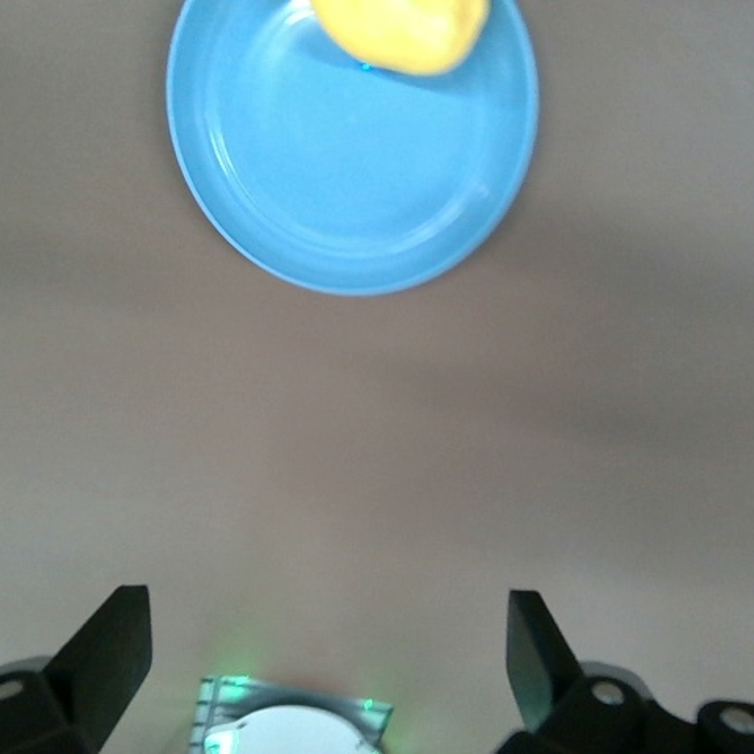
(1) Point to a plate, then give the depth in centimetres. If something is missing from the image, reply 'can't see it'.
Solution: (340, 172), 35.7 cm
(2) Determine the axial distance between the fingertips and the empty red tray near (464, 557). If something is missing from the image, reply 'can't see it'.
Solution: can't see it
